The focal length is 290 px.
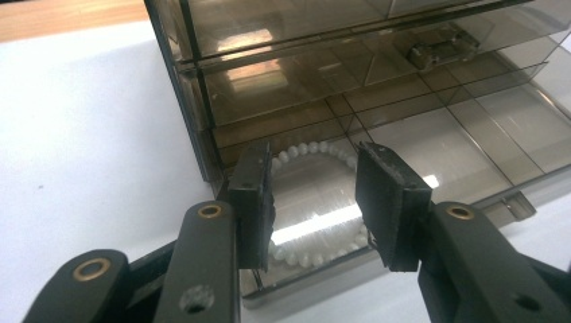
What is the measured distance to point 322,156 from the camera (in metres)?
0.16

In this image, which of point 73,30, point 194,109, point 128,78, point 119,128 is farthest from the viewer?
point 73,30

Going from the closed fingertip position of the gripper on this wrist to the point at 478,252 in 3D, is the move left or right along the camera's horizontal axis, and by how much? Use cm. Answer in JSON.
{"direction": "right", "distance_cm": 2.9}

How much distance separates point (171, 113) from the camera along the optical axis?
0.17 m

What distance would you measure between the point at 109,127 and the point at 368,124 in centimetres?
15.0

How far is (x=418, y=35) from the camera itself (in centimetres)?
12.6

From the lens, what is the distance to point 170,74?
92mm

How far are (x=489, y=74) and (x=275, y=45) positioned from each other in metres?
0.18

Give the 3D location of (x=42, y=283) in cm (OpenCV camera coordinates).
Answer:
(-10.1, 5.0, 12.0)

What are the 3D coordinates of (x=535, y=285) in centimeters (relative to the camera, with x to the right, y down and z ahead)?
(4.3, 2.2, 5.0)

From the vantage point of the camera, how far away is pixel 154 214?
13.9 centimetres

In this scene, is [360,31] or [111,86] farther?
[111,86]

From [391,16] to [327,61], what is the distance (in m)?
0.03

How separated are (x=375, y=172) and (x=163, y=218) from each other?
0.10 meters

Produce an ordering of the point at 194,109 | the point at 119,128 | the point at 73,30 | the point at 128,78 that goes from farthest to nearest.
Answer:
the point at 73,30 → the point at 128,78 → the point at 119,128 → the point at 194,109

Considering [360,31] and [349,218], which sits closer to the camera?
[360,31]

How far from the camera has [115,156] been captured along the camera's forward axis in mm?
156

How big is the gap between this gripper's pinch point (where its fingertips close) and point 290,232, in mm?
36

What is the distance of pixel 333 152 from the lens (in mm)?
162

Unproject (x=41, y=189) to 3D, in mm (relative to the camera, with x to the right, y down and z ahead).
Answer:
(-121, 14, 143)

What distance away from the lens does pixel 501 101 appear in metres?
0.19

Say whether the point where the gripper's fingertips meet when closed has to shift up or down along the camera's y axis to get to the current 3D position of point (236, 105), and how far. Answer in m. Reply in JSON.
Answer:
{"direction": "up", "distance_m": 0.029}

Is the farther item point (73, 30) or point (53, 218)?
point (73, 30)

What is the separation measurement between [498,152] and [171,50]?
0.595 ft

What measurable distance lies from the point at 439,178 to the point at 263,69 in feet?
0.37

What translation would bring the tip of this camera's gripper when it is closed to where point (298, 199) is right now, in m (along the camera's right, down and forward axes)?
(-0.003, 0.012, 0.033)

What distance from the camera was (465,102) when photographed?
0.625 ft
